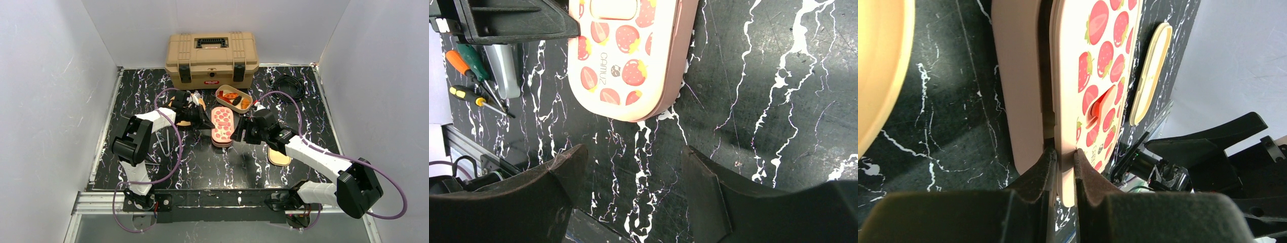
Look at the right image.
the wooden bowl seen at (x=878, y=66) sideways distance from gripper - 68 mm left
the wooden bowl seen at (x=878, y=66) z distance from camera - 80 mm
